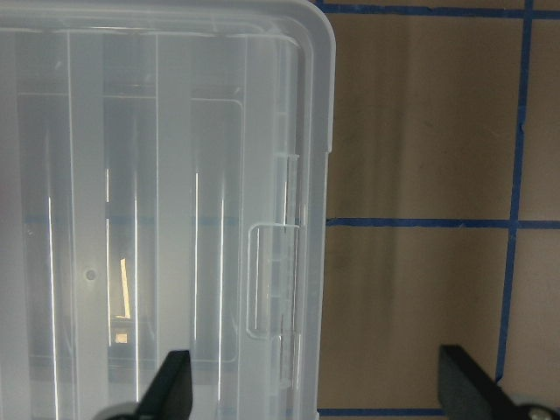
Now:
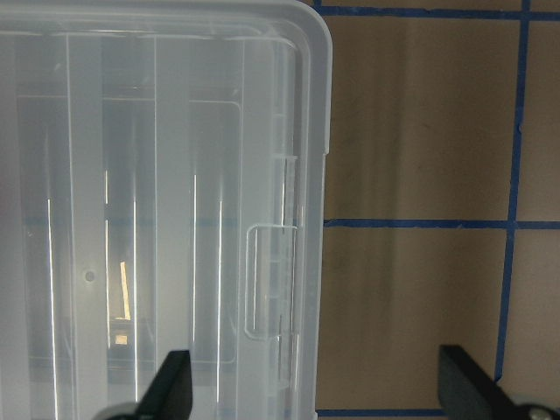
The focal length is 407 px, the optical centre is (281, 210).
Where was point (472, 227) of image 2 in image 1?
[474, 227]
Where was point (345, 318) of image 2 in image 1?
[346, 317]
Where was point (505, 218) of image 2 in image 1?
[507, 217]
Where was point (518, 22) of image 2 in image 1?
[521, 20]
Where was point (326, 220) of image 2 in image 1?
[328, 219]
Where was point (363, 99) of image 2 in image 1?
[365, 97]
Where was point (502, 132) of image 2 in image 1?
[505, 131]
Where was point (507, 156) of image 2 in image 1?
[510, 155]
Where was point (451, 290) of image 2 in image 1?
[453, 290]
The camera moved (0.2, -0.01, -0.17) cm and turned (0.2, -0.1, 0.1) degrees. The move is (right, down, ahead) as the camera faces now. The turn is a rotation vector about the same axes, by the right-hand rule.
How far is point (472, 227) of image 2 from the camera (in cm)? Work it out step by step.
In image 1: (474, 227)
Lens distortion: small
With the camera's turn undone = (474, 227) rotated by (-0.2, 0.1, -0.1) degrees = (475, 228)
Shift in x = 475 - 472 = 3 px, too small to triangulate
Estimated depth ~ 48.2 cm
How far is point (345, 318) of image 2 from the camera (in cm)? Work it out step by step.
In image 1: (346, 317)
Lens distortion: small
With the camera's turn undone = (346, 317) rotated by (-0.2, 0.1, -0.1) degrees = (347, 318)
Shift in x = 347 - 345 = 2 px, too small to triangulate
Estimated depth ~ 49.0 cm
